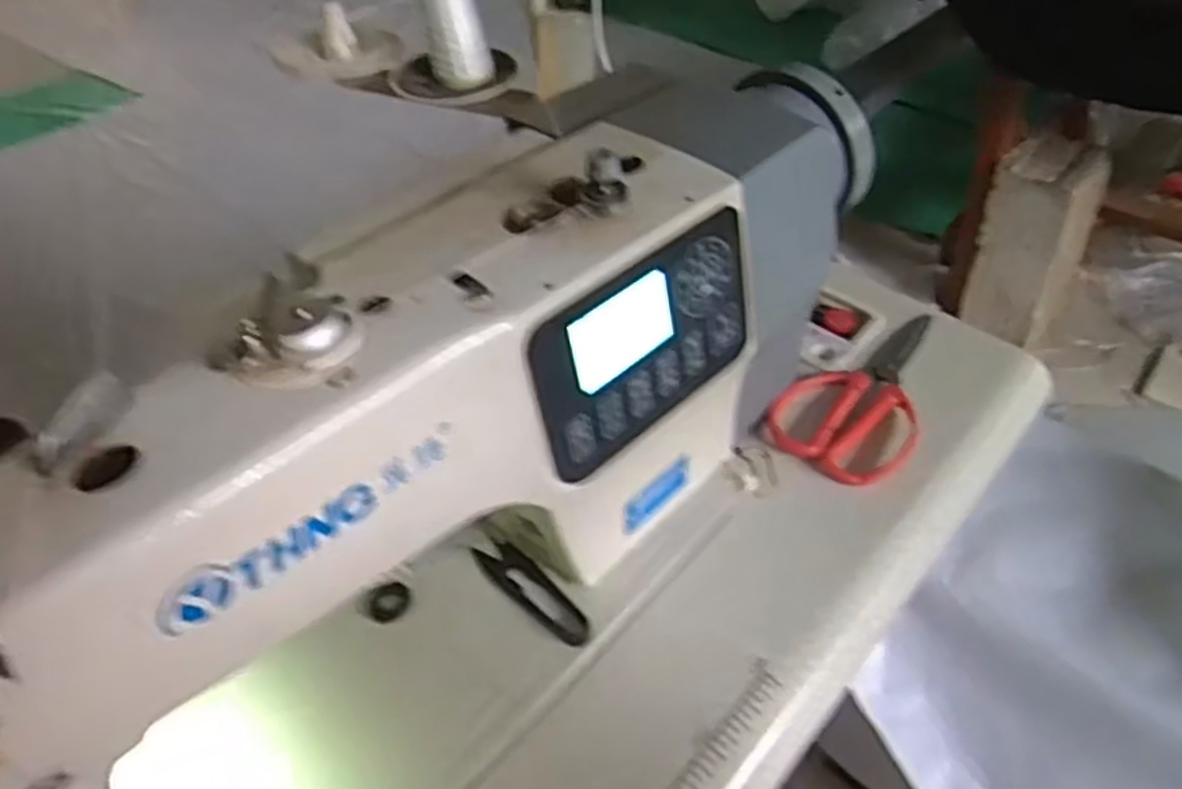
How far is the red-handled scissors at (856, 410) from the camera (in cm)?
65.3
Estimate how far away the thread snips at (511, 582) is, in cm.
52.5
